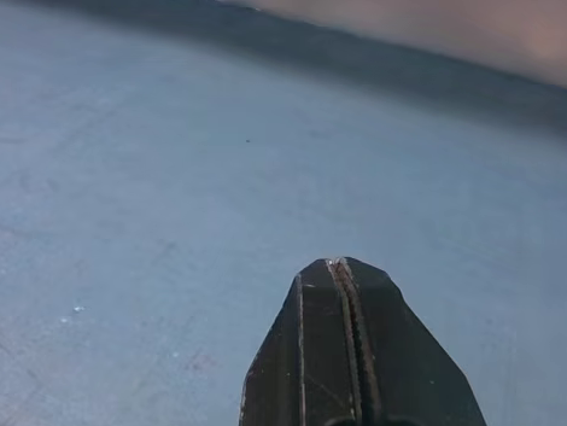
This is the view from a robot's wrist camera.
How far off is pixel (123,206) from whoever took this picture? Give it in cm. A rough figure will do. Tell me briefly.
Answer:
Pixel (123,206) lies at roughly 28 cm from the camera.
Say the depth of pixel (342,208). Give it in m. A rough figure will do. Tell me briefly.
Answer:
Seen from the camera, pixel (342,208) lies at a depth of 0.29 m.
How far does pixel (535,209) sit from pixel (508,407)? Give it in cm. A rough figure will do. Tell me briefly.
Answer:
Pixel (508,407) and pixel (535,209) sit about 16 cm from each other.
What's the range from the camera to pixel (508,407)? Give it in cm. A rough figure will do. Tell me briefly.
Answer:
Measured from the camera, pixel (508,407) is 20 cm away.
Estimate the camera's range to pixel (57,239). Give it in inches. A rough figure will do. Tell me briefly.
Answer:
From the viewpoint of this photo, pixel (57,239) is 10 in away.
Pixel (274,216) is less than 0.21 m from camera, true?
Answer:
No
